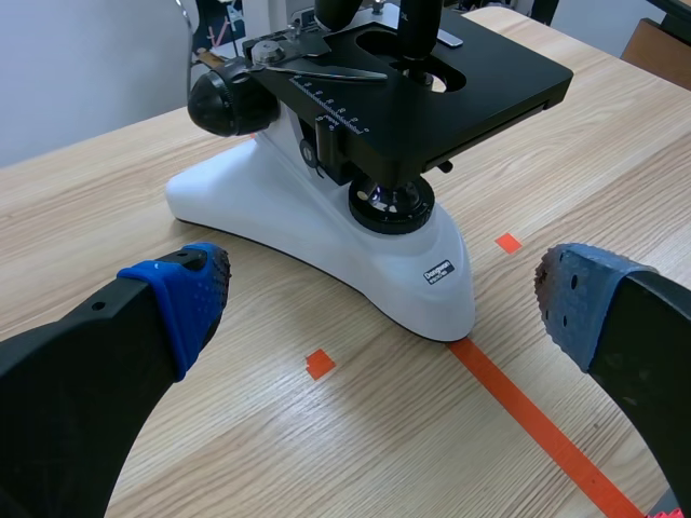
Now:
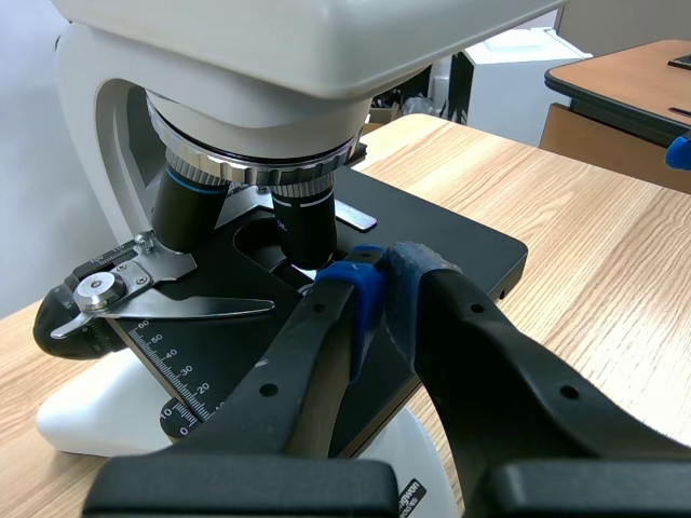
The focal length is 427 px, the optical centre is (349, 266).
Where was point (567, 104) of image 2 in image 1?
[659, 20]
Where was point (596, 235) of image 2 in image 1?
[643, 139]
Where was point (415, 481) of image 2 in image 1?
[447, 261]
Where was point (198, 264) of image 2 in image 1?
[332, 49]
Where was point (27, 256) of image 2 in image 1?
[104, 105]
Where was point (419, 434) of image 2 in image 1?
[455, 232]
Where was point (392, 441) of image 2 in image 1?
[435, 232]
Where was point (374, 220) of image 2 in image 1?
[461, 42]
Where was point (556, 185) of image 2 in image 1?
[619, 91]
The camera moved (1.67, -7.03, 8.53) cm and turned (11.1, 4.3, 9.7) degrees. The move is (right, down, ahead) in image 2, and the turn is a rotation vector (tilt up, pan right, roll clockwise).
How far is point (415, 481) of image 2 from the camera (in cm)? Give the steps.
Match in image 1: (447, 261)
Lens distortion: small
Without the rotation = (447, 261) rotated by (-11.1, -4.3, -9.7) degrees = (420, 330)
Parallax in y = 330 − 481 = -151 px
Pixels from centre = 330 − 266 = 64 px
Depth = (focal length × move down − pixels from centre × move ahead) / parallax = (427 × (-7.03) − 64 × 8.53) / (-151) = (-3001.81 − 545.92) / (-151) = -3547.73 / (-151) = 23.5 cm
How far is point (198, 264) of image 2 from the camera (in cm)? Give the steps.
Match in image 1: (332, 49)
Lens distortion: small
Without the rotation = (332, 49) rotated by (-11.1, -4.3, -9.7) degrees = (275, 151)
Parallax in y = 151 − 264 = -113 px
Pixels from centre = 151 − 266 = -115 px
Depth = (focal length × move down − pixels from centre × move ahead) / parallax = (427 × (-7.03) − (-115) × 8.53) / (-113) = (-3001.81 − (-980.95)) / (-113) = -2020.86 / (-113) = 17.9 cm
